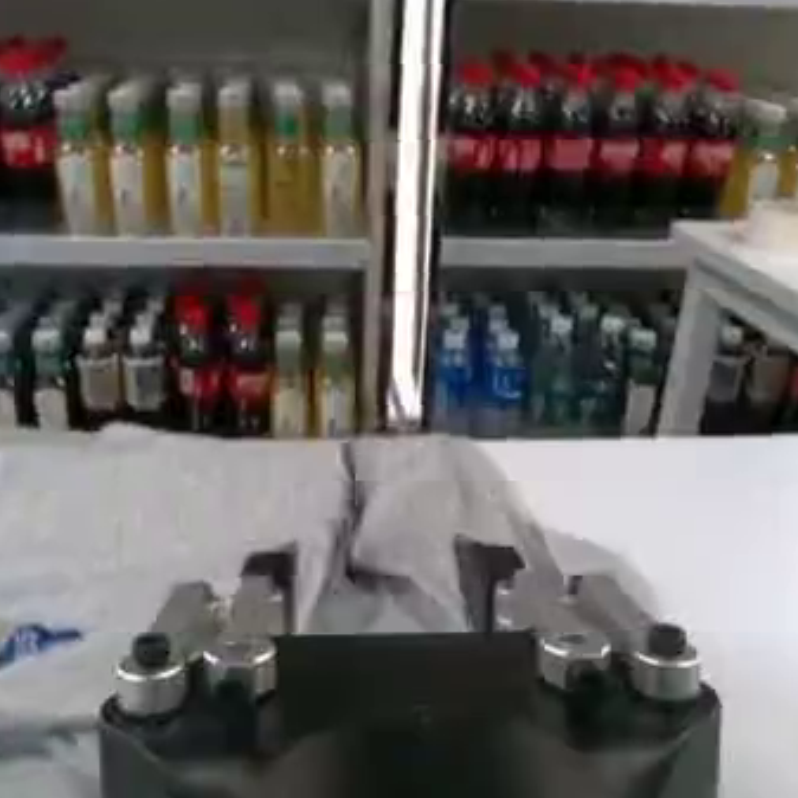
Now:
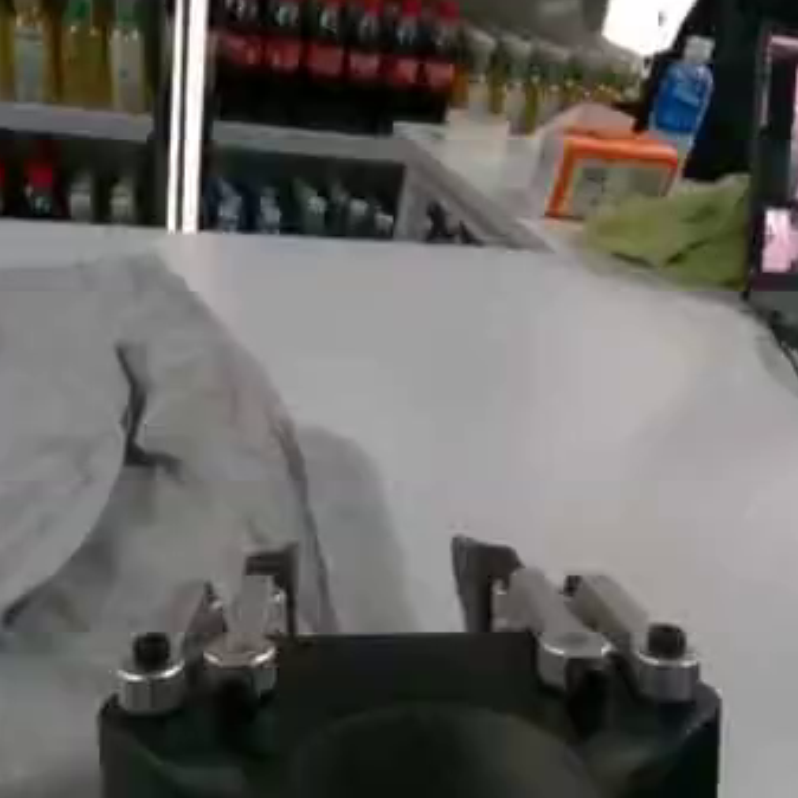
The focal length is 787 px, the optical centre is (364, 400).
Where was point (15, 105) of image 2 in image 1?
[217, 240]
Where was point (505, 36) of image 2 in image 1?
[793, 102]
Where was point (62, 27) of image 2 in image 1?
[269, 150]
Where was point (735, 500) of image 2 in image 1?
out of view
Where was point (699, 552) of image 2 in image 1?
out of view
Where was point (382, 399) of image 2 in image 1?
out of view
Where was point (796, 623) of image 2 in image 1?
out of view
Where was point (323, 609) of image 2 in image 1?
out of view
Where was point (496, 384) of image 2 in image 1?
out of view
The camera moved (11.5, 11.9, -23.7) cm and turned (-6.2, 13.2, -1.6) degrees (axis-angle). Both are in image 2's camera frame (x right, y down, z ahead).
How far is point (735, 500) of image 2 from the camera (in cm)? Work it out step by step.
Match in image 1: out of view, so can't triangulate
Depth by eye ~ 43.8 cm
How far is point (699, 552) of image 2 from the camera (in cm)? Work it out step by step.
Match in image 1: out of view, so can't triangulate
Depth by eye ~ 39.1 cm
